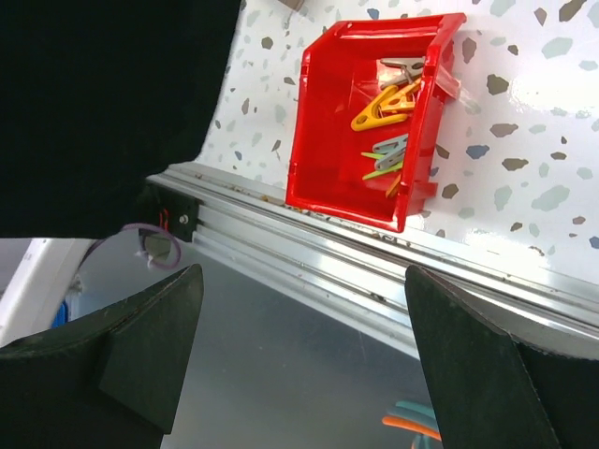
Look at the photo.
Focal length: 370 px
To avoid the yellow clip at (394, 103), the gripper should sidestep left.
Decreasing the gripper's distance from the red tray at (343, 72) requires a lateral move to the right.
